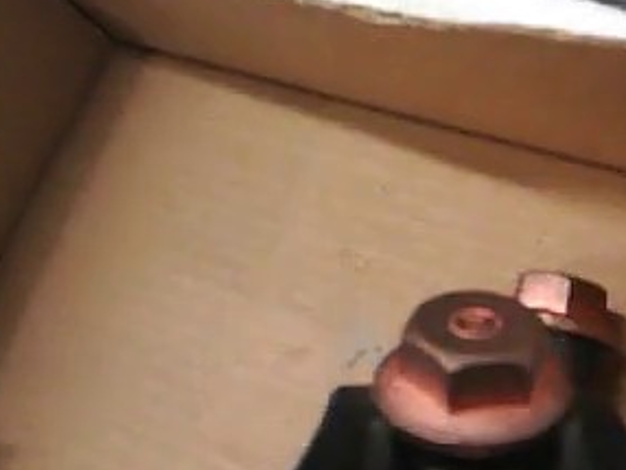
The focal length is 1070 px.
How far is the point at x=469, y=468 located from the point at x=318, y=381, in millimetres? 90 millimetres
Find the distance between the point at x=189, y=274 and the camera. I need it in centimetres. 21.5 centimetres
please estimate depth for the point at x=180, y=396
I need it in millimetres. 207 millimetres
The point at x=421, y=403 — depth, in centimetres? 10.9 centimetres
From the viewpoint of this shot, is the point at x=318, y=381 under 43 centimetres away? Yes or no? yes
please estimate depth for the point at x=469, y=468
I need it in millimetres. 108 millimetres
